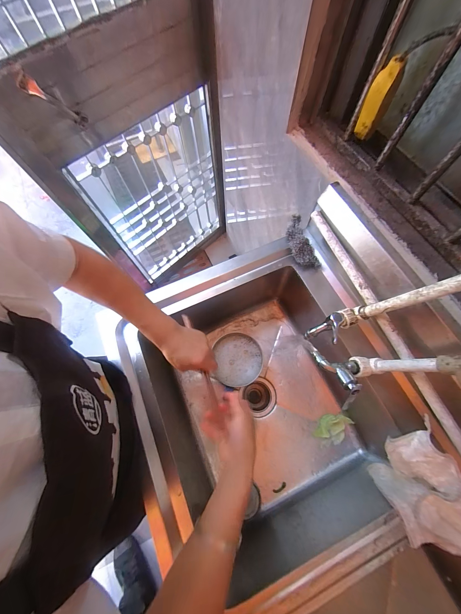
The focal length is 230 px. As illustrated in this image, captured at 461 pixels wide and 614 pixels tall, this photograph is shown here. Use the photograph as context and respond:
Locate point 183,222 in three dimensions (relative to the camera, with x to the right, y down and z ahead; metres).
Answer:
(-0.308, -0.560, 1.497)

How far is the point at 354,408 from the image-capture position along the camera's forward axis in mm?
629

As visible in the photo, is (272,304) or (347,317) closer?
(347,317)

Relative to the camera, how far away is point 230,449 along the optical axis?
0.355 m

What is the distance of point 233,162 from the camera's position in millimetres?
1091

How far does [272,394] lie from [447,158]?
0.634 m

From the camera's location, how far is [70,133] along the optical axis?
2.014ft

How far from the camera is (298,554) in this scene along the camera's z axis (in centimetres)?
39.9

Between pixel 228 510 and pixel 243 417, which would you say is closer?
pixel 228 510

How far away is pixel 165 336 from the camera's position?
0.402 meters

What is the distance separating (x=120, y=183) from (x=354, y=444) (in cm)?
112.2

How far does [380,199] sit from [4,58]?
0.840 meters

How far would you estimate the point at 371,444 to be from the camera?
1.928 ft

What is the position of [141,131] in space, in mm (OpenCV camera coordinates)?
(-291, -573, 738)

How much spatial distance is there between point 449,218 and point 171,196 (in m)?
0.962

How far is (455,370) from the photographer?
0.309 metres

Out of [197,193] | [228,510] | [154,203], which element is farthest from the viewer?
[197,193]

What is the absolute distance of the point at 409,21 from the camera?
37.6 centimetres

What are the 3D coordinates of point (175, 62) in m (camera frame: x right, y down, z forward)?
(-0.167, -0.744, 0.684)

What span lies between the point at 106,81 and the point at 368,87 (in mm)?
635

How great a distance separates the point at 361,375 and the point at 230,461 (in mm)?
291

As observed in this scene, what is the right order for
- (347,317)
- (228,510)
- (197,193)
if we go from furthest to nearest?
(197,193) > (347,317) > (228,510)

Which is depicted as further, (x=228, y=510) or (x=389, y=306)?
(x=389, y=306)
